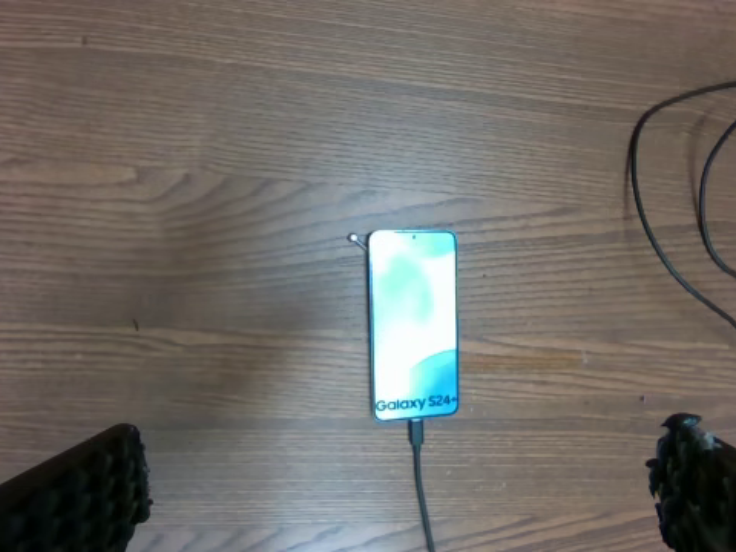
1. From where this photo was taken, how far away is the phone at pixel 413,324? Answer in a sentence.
The phone at pixel 413,324 appears at a camera distance of 41.5 centimeters.
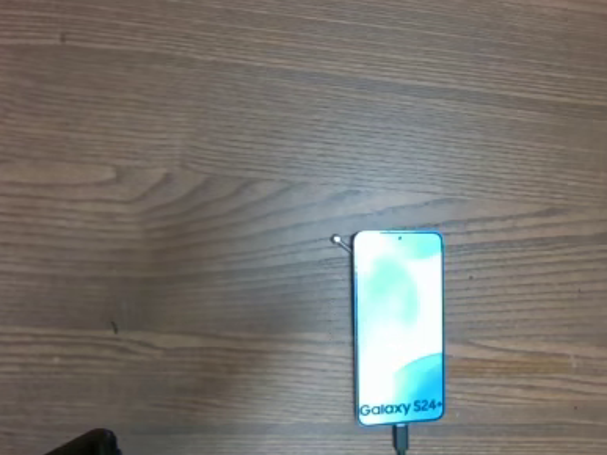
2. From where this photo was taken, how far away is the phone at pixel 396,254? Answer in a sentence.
The phone at pixel 396,254 appears at a camera distance of 41.2 centimeters.
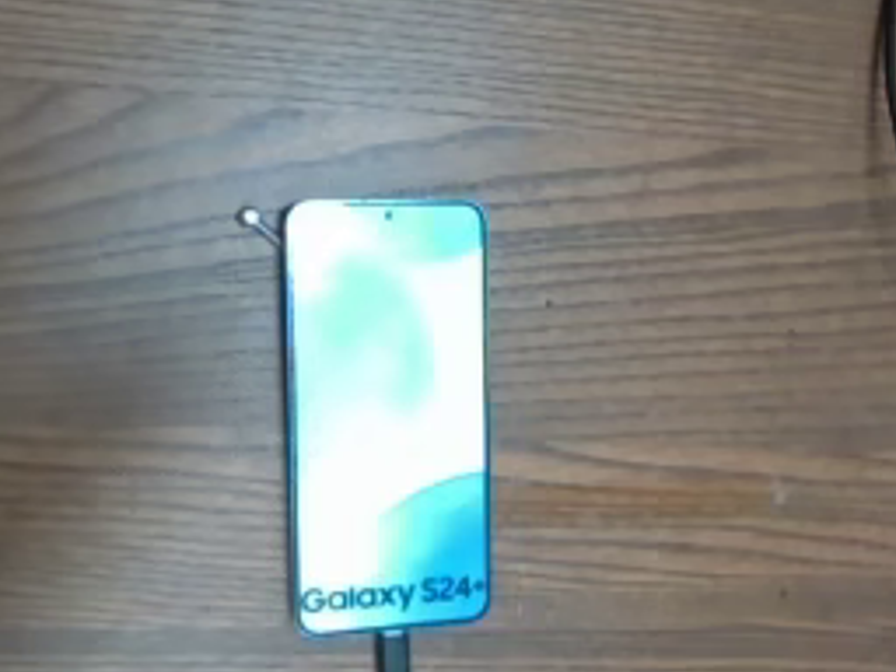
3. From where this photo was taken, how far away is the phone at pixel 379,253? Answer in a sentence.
The phone at pixel 379,253 appears at a camera distance of 41.2 centimeters.
